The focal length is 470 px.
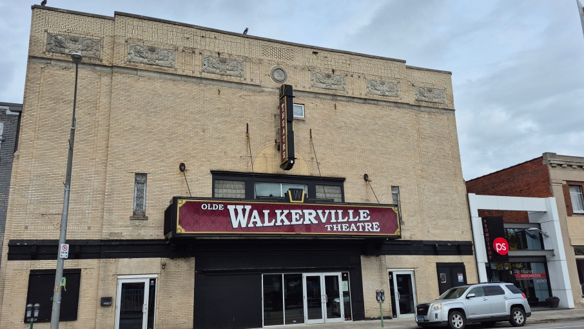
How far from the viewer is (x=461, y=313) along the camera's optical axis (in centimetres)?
1671

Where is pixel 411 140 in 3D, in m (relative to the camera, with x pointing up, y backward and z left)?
(1.22, -23.76, -6.02)

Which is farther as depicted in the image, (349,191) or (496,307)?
(349,191)

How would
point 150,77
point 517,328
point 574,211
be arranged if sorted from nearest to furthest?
point 517,328
point 150,77
point 574,211

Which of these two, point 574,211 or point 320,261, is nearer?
point 320,261

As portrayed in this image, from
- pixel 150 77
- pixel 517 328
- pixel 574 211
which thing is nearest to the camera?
pixel 517 328

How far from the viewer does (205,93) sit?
797 inches

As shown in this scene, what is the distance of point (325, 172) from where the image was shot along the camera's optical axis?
2145 cm

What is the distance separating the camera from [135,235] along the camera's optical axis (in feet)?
58.1

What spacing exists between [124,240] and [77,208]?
212 centimetres

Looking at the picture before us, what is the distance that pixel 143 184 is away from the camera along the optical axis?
18.5 meters

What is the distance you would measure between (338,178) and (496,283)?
771 cm

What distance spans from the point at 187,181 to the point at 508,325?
13707mm

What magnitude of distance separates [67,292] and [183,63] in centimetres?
1020

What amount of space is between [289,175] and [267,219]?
3417 mm

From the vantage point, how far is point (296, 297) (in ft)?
63.6

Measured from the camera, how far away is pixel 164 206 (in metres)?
18.4

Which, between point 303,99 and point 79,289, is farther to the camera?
point 303,99

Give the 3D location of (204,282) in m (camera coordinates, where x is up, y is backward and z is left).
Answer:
(-4.61, -18.13, 3.43)

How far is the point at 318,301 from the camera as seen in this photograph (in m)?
19.7

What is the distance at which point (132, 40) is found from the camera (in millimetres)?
19561

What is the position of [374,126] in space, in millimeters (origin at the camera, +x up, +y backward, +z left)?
(1879, -23071, -4021)

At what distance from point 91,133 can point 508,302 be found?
56.2 feet
